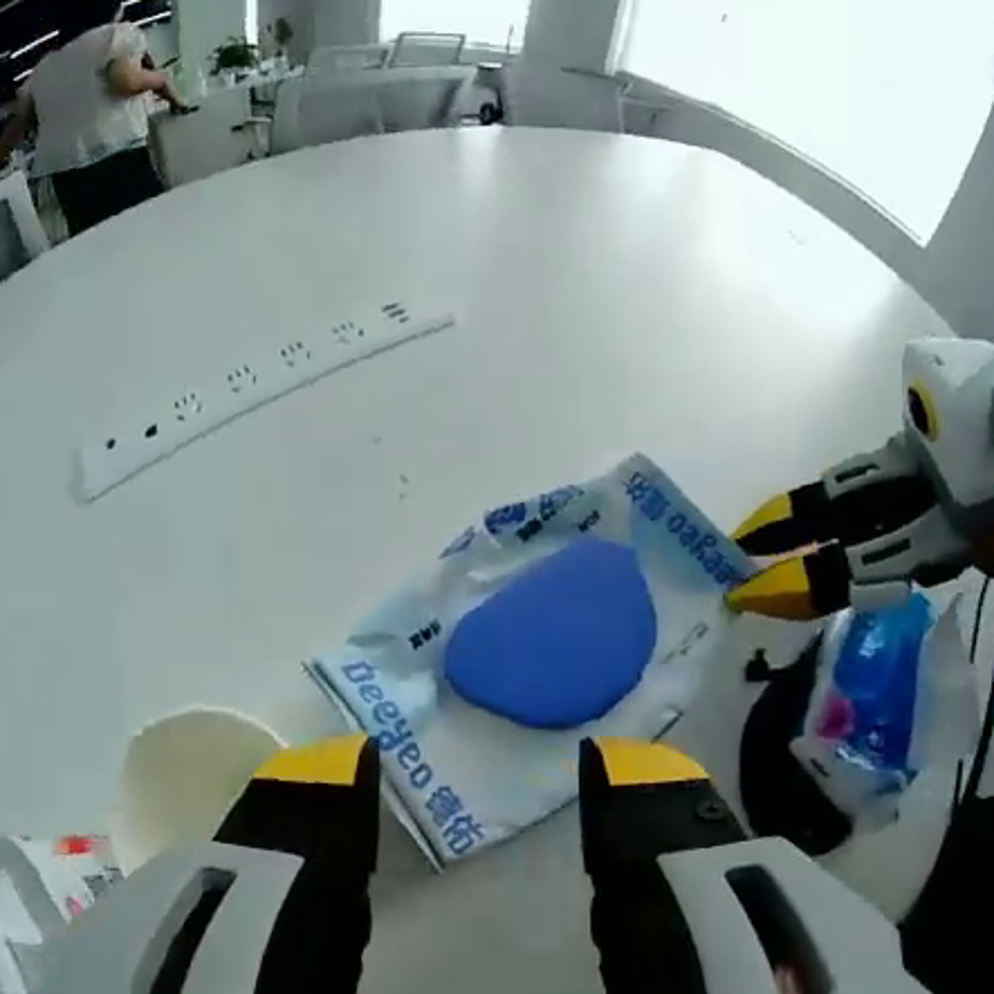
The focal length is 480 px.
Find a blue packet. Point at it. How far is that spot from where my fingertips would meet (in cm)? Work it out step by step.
Where the fingertips would meet: at (490, 701), depth ≈ 12.4 cm
Blue packet: at (537, 642), depth ≈ 21.1 cm
Ahead = object depth − fingertip depth = 21.1 − 12.4 = 8.7 cm
Right of the fingertips ≈ 1.9 cm
Down from the fingertips ≈ 0.6 cm
Straight-line distance = √(ahead² + right² + down²) = √(8.7² + 1.9² + 0.6²) = 8.9 cm
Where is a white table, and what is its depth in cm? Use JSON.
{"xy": [546, 238], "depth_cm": 45.0}
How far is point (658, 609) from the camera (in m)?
0.234
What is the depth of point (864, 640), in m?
0.202
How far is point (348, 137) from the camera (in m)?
0.656
